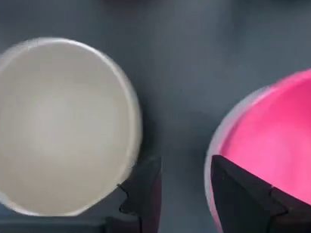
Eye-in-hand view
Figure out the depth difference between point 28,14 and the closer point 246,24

4.2 cm

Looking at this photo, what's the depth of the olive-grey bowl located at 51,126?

26.0 cm

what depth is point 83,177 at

24.1 cm

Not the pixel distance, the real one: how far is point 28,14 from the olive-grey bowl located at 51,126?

14.2 cm

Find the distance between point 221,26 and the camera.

25.8 cm

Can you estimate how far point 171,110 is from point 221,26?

10.2 cm

